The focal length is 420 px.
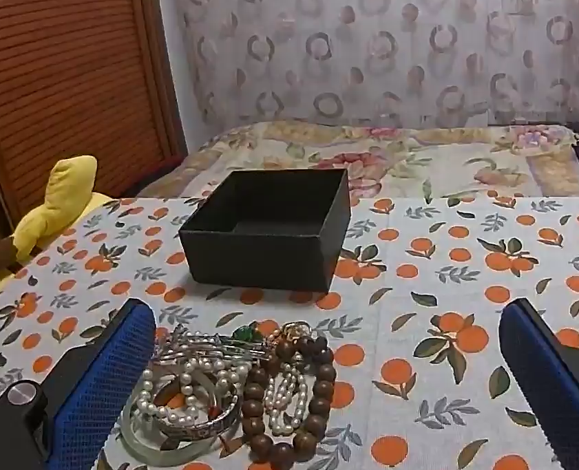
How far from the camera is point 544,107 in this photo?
1.838 meters

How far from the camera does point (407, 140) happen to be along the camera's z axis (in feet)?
4.526

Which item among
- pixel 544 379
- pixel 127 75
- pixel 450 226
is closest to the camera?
pixel 544 379

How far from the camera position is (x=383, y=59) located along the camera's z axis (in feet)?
6.564

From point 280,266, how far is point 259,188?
131mm

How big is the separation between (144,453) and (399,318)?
207 millimetres

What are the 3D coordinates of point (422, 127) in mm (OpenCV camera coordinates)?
(705, -565, 2128)

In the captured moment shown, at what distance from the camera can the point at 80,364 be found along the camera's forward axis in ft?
0.283

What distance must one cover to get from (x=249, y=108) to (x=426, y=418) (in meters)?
2.287

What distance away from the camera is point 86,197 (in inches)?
29.20

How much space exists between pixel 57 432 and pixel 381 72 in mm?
2217

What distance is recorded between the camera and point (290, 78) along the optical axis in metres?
2.184

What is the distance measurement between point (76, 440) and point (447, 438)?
0.211 metres

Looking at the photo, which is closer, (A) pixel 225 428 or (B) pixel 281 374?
(A) pixel 225 428

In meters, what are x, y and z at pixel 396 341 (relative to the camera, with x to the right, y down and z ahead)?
(0.076, 0.078, 0.293)

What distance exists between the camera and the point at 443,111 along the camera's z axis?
6.731 feet

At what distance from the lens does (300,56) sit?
6.916ft

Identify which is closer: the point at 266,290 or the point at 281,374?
the point at 281,374

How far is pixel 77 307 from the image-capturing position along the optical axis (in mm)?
379

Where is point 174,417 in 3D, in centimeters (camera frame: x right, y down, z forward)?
(-7.3, 11.5, 24.3)

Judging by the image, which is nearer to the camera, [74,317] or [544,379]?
[544,379]

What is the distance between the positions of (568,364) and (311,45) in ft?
7.332

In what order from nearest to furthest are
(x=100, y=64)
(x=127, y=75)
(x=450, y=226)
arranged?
1. (x=450, y=226)
2. (x=100, y=64)
3. (x=127, y=75)
